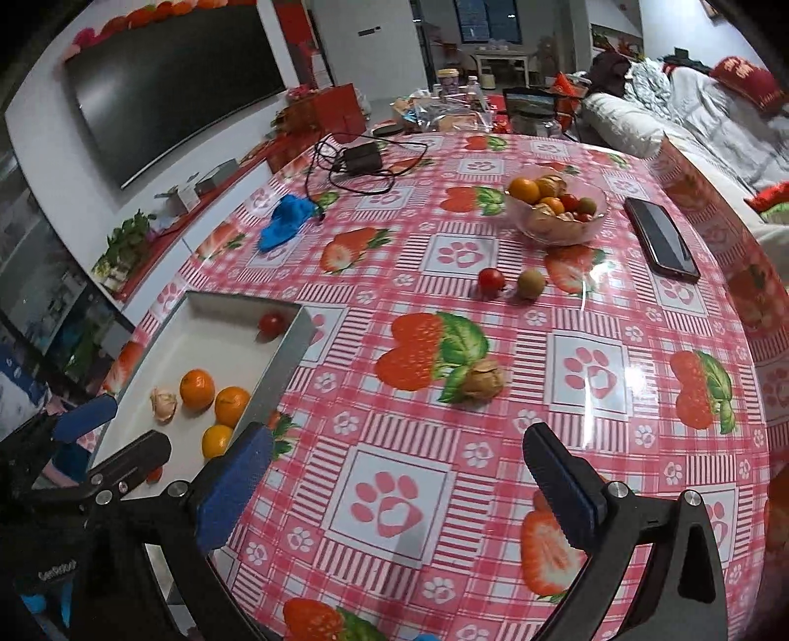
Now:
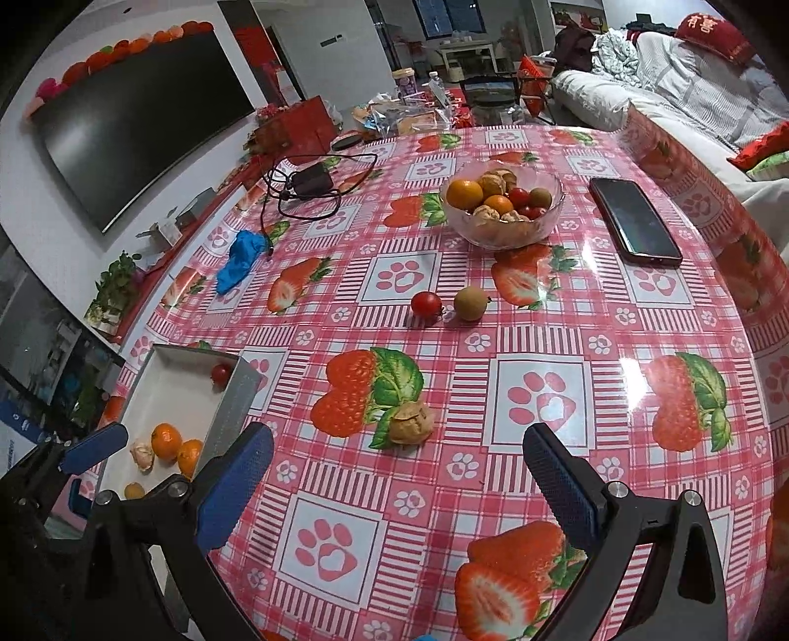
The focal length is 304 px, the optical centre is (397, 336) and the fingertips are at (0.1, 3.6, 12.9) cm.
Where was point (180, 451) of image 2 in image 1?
[217, 398]
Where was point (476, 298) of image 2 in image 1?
[538, 280]
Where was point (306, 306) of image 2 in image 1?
[365, 270]
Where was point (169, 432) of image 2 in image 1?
[204, 378]
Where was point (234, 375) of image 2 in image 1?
[295, 322]
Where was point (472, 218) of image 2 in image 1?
[533, 212]
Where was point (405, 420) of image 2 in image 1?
[483, 372]
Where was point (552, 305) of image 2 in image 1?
[595, 296]
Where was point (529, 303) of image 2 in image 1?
[577, 292]
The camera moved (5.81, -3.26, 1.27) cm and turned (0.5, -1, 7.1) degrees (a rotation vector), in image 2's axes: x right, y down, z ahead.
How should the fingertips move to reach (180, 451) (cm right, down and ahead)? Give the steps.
In image 1: (217, 398)
Lens distortion: too large to triangulate
Depth ≈ 20.1 cm
Right of the camera ≈ -18.9 cm
Down from the camera ≈ 9.9 cm
From the fingertips = (right, down, depth) − fingertips = (-18.9, 9.9, 20.1) − (0.1, 3.6, 12.9) = (-19.0, 6.3, 7.2) cm
Between the fingers? no
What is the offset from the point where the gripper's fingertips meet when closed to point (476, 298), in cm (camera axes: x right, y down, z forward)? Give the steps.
In image 1: (538, 280)
Lens distortion: too large to triangulate
Depth ≈ 22.3 cm
Right of the camera ≈ 5.9 cm
Down from the camera ≈ -2.9 cm
From the fingertips = (right, down, depth) − fingertips = (5.9, -2.9, 22.3) − (0.1, 3.6, 12.9) = (5.8, -6.5, 9.4) cm
Between the fingers? no
